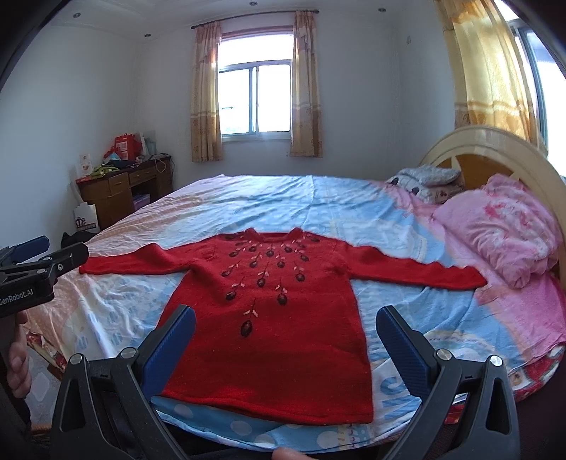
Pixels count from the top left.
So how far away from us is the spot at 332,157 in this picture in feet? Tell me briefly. 7.2 feet from the camera.
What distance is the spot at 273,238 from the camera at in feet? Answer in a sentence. The depth is 2.0 feet.
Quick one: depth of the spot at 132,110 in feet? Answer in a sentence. The camera is 6.5 feet from the spot at 132,110.
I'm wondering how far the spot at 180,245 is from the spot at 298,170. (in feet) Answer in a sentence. It comes to 6.5 feet.
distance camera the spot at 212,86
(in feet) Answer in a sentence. It's 6.2 feet away.
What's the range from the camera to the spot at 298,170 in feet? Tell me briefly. 7.6 feet from the camera.
